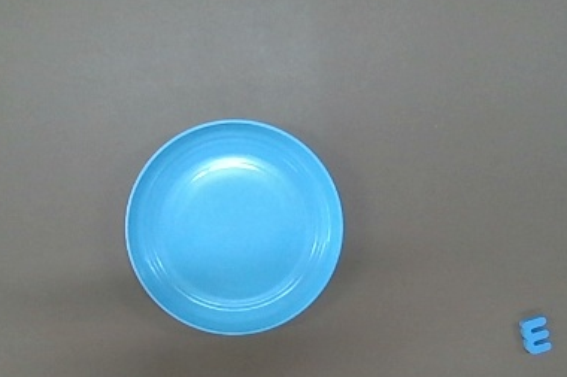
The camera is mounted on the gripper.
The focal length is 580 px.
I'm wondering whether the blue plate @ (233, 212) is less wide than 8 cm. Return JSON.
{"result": false}
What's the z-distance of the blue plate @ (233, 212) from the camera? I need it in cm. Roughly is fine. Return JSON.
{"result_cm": 54}
